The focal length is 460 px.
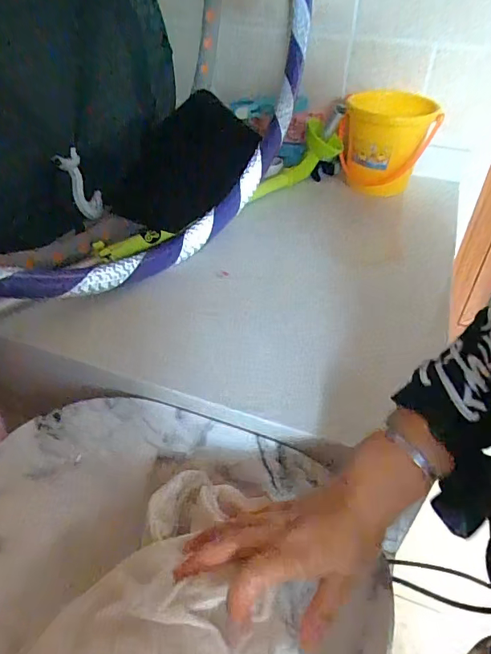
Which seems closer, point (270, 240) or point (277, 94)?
point (270, 240)

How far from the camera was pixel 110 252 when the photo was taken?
0.65 metres

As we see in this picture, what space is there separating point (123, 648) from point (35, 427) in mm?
263

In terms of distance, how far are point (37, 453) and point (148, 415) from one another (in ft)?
0.41

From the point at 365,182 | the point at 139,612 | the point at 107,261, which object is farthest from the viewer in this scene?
the point at 365,182

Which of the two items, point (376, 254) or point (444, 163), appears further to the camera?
point (376, 254)

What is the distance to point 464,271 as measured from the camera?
1170 millimetres

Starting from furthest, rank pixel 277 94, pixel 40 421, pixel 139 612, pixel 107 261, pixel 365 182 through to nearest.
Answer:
pixel 277 94 → pixel 365 182 → pixel 107 261 → pixel 40 421 → pixel 139 612

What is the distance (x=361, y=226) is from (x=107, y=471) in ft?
2.23

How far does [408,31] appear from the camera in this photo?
83.0 centimetres

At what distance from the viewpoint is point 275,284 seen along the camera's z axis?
3.333 feet

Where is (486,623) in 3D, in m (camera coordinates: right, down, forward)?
(0.288, 0.355, 0.548)

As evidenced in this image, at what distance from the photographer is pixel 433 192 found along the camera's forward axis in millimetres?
944

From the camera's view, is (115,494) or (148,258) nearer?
(115,494)

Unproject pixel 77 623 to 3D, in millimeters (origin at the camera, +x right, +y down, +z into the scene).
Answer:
(-125, 221, 343)

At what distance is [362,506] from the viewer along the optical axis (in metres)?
0.35

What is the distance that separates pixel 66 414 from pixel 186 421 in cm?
13.6

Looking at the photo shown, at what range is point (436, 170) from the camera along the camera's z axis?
2.950ft

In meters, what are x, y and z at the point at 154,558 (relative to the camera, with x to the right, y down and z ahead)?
(-0.074, 0.189, 0.374)

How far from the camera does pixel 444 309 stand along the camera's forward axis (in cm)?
123.3

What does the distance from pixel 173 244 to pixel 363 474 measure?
448mm

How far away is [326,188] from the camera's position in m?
0.92

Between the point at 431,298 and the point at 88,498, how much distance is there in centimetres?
98.7
